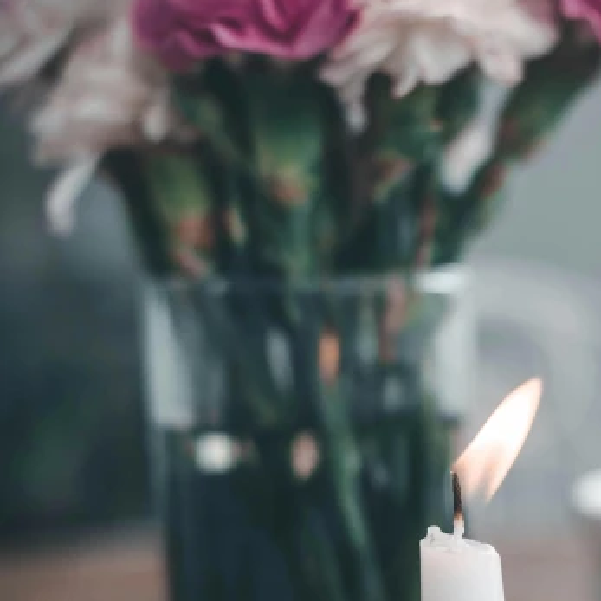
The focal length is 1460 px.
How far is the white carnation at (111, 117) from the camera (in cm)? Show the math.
Endpoints: (134, 0), (54, 232)
Real size ~ 10.6 cm
Apparent size = sqrt((134 - 54)**2 + (232 - 0)**2) = 245 px
Distance = focal length * real size / apparent size = 1460 * 10.6 / 245 = 63.2 cm
